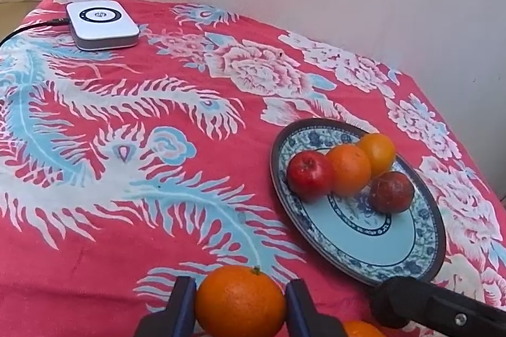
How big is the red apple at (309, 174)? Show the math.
True span ~ 2.9 cm
Edge pixels: (300, 152), (319, 197)
Span in pixels = sqrt((319 - 300)**2 + (197 - 152)**2) = 49 px
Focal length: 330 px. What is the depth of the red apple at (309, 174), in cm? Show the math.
Distance = focal length * true span / span in pixels = 330 * 2.9 / 49 = 19.5 cm
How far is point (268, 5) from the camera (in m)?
0.375
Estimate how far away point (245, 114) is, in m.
0.252
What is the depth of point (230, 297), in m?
0.108
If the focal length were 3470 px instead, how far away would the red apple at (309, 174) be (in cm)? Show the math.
Distance = focal length * true span / span in pixels = 3470 * 2.9 / 49 = 205.4 cm
